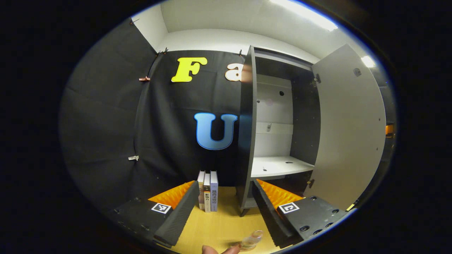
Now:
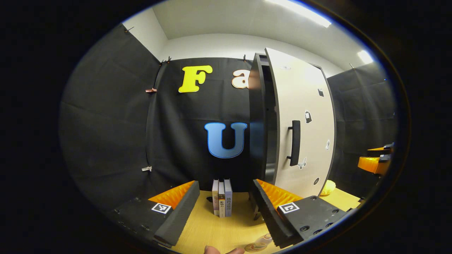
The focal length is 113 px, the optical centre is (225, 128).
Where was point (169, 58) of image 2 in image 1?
[166, 49]
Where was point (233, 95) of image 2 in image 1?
[225, 87]
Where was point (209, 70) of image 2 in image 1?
[204, 62]
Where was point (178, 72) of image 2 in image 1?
[173, 62]
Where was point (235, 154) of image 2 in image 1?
[223, 146]
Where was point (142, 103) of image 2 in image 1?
[134, 91]
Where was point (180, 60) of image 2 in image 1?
[177, 51]
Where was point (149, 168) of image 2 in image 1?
[136, 157]
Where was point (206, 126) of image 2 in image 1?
[196, 116]
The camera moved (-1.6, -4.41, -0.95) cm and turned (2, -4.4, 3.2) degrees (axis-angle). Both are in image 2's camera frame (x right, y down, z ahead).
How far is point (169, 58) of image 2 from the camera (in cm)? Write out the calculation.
In image 1: (166, 49)
Lens distortion: too large to triangulate
Depth by eye ~ 87.2 cm
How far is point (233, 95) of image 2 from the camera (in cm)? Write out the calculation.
In image 1: (225, 87)
Lens distortion: too large to triangulate
Depth by eye ~ 87.3 cm
